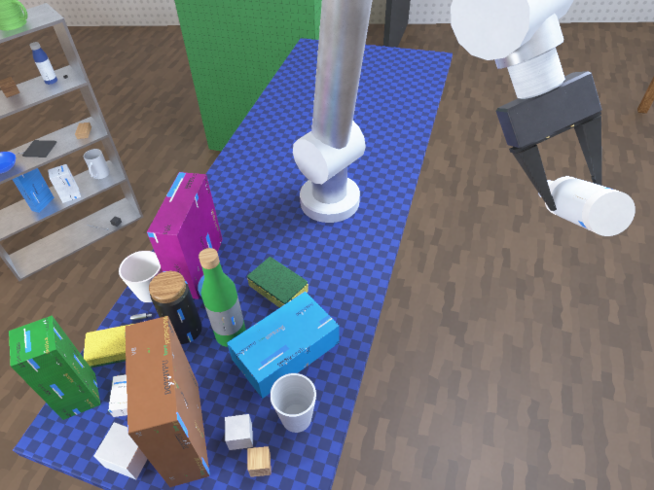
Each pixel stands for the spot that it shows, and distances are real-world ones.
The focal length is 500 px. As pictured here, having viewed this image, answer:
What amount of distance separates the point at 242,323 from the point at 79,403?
31.0 centimetres

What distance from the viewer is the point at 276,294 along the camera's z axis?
0.984m

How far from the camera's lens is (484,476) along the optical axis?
147.2 cm

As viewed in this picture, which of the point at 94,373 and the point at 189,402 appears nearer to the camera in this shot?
the point at 189,402

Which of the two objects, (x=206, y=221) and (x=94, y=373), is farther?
(x=206, y=221)

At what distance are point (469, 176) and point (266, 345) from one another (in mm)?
1725

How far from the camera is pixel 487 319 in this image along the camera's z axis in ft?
6.000

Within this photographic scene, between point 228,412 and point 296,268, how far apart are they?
0.336 metres

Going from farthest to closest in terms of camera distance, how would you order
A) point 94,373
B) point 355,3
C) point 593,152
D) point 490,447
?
point 490,447 → point 94,373 → point 355,3 → point 593,152

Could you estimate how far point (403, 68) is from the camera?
5.285 ft

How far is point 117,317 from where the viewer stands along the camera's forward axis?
98.8 cm

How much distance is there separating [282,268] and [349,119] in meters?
0.327

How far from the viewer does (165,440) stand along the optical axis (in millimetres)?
655

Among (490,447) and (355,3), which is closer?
(355,3)

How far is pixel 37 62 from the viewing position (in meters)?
1.641

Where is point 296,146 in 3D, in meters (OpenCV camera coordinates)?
(-0.066, -0.209, 1.061)

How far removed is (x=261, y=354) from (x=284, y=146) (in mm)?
671

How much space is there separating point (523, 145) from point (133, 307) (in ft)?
2.532

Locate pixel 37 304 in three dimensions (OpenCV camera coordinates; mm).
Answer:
(-1129, 234, 1888)

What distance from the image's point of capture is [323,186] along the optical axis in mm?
1113

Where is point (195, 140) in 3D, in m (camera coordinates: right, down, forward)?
(-0.689, -0.546, 2.582)

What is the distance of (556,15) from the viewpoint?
65.0 cm

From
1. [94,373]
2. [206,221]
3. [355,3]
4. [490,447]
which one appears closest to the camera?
[355,3]
